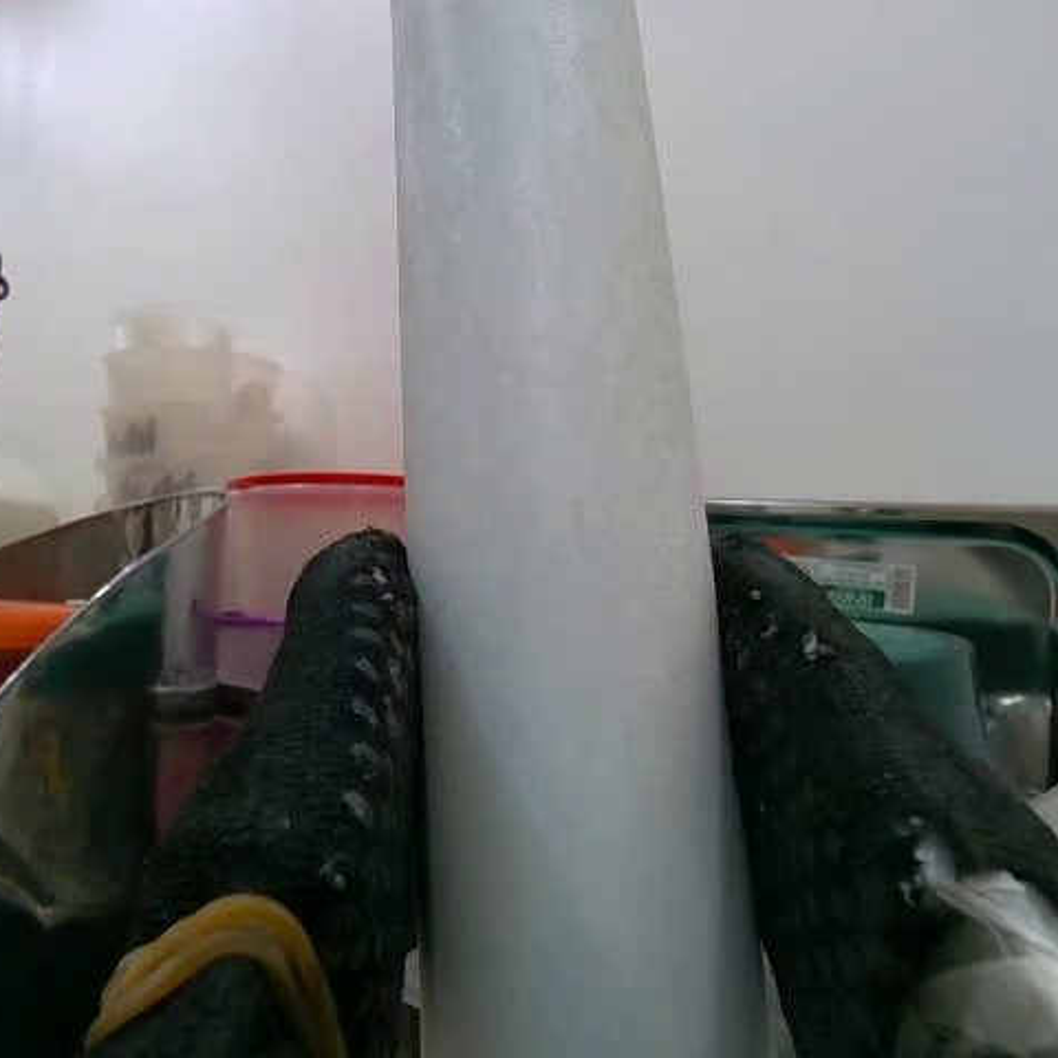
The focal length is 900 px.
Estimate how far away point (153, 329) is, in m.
0.90
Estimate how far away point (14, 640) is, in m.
0.43
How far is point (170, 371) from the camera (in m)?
0.89
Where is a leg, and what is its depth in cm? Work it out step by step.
Pixel: (554, 552)
Edge pixels: (411, 535), (704, 524)
Apparent size = √((704 − 411)² + (535 − 524)²) = 293 px
Physical size ≈ 2.8 cm
Distance from the camera = focal length × physical size / apparent size = 900 × 2.8 / 293 = 8.6 cm
